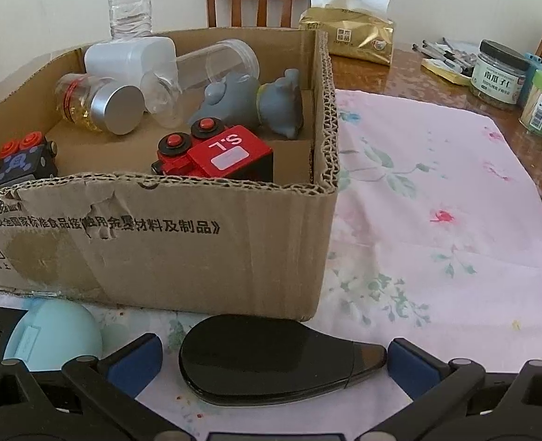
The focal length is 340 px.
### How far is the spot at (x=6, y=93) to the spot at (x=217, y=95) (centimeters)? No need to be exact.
approximately 47 centimetres

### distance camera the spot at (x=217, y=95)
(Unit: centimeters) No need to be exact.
approximately 22 centimetres

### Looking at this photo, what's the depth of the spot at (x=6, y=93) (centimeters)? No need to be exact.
approximately 43 centimetres

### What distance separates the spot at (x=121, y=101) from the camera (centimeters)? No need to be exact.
approximately 23 centimetres

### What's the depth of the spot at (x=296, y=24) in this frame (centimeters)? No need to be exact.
approximately 106 centimetres

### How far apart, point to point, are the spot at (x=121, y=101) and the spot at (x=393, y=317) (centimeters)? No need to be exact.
approximately 23 centimetres

